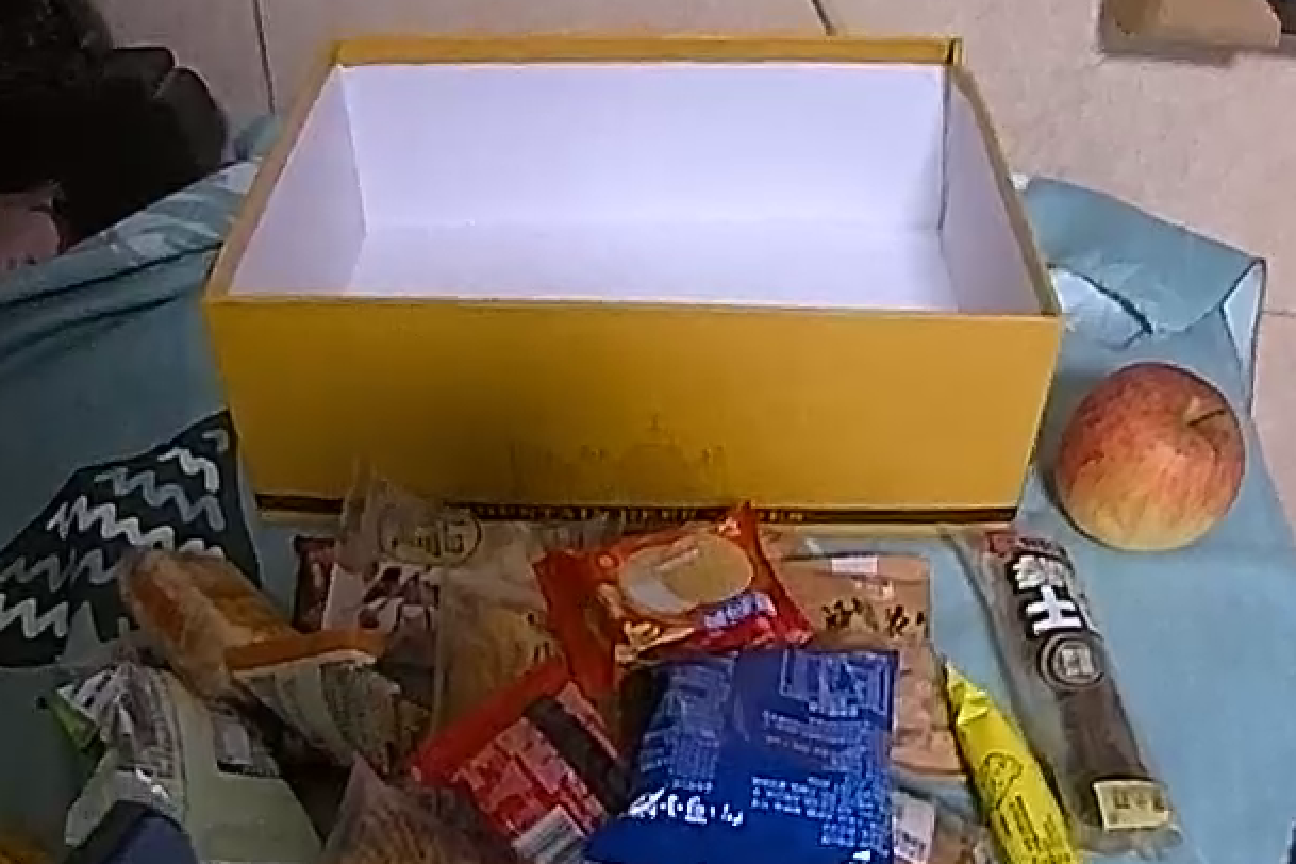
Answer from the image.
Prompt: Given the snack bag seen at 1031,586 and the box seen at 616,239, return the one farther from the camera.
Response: The box

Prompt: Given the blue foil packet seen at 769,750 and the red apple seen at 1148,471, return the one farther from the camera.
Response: The red apple

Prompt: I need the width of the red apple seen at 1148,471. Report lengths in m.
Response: 0.075 m

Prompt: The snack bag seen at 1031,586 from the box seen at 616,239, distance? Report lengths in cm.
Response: 30.4 cm

